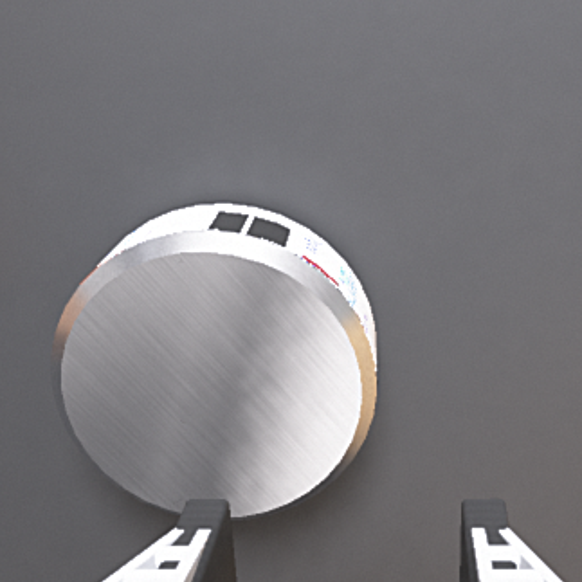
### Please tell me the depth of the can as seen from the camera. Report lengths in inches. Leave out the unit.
8.3

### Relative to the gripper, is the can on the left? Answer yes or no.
yes

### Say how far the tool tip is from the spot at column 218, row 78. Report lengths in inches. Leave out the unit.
5.4

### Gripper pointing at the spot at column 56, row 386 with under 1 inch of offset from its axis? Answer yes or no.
no

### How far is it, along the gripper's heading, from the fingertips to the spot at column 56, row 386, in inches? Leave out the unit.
3.3

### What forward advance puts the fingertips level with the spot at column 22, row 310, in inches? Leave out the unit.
4.5

